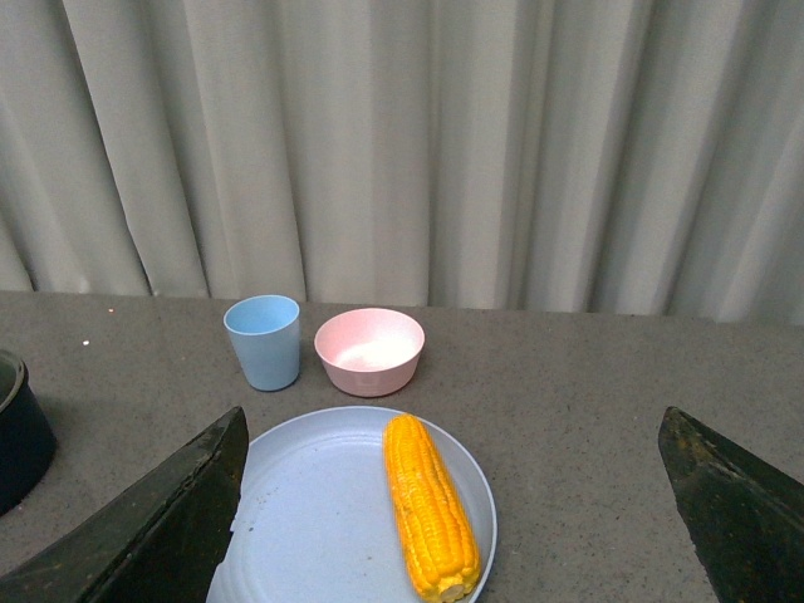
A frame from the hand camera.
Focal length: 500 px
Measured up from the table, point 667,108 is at 25.9 cm.
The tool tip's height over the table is 28.2 cm.
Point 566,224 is 11.9 cm above the table.
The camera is 35.2 cm above the table.
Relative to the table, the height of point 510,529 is 0.0 cm.
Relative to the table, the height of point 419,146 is 21.6 cm.
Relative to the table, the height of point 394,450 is 4.3 cm.
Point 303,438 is 1.9 cm above the table.
